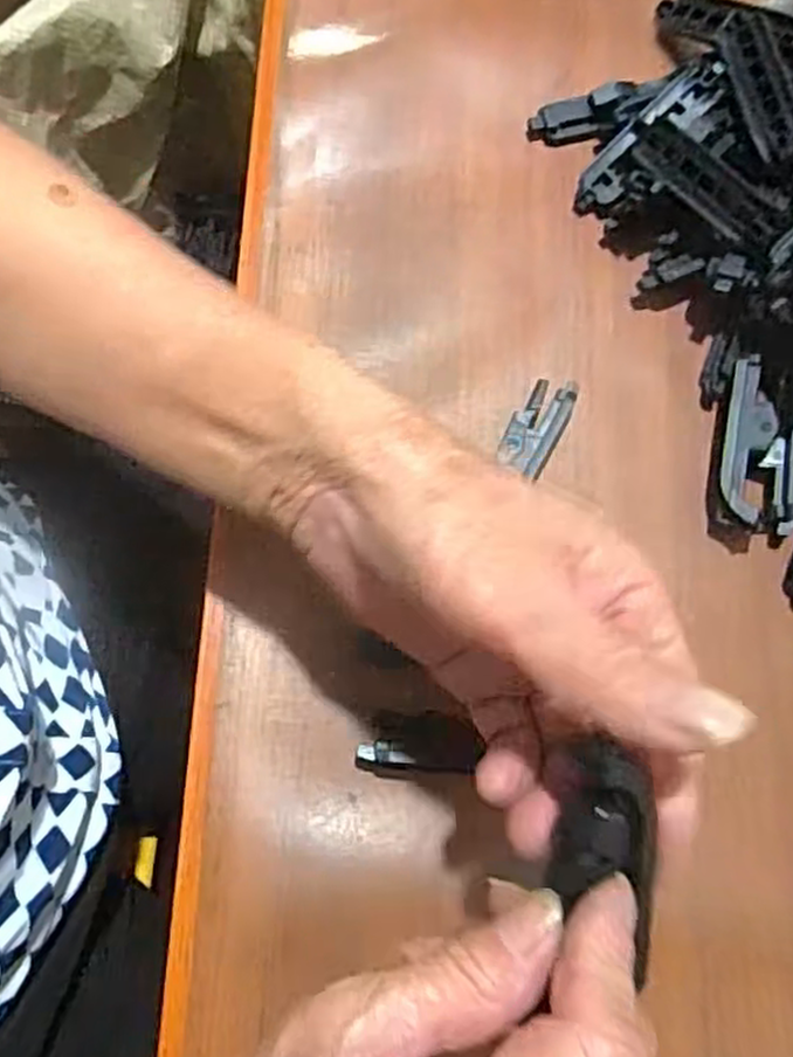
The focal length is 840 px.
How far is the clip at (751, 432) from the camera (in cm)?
32.2
